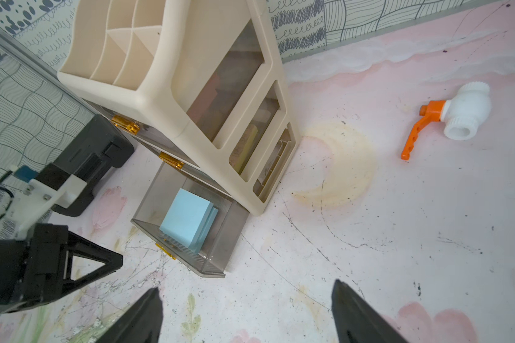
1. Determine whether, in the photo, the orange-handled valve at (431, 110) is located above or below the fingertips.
Above
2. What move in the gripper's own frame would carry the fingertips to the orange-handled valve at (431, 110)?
Right by 258mm, up by 40mm, forward by 238mm
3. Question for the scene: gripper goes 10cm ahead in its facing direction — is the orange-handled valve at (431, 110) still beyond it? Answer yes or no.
Yes
